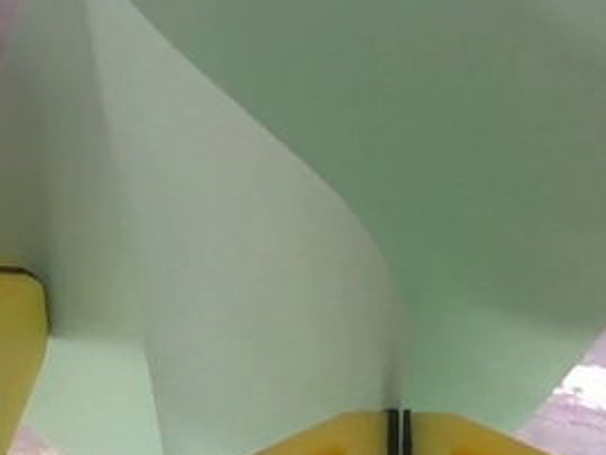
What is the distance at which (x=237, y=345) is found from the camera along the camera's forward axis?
144mm

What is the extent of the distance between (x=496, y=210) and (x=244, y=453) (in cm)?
6.1

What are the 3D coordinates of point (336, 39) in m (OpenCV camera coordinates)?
(0.005, -0.026, 0.120)

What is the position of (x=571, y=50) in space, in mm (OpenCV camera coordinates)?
(33, -22, 105)

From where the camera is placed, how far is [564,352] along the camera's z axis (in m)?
0.118

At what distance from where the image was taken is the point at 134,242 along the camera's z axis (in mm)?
147

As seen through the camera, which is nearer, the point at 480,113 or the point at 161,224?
the point at 480,113

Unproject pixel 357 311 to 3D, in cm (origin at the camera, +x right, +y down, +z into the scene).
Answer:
(0.8, 1.2, 13.2)

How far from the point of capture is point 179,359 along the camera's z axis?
5.89 inches

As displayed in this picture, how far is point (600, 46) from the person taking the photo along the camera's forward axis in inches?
4.07

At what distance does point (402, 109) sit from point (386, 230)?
1.8 cm

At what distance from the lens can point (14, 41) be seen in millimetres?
145

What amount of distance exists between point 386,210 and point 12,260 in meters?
0.072

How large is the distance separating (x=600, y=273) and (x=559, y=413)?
21mm

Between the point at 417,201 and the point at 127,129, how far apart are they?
4.9cm

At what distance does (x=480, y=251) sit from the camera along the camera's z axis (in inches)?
4.71

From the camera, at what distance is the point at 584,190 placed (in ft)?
0.361

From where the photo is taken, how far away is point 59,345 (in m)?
0.162

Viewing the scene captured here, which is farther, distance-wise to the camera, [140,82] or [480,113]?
[140,82]
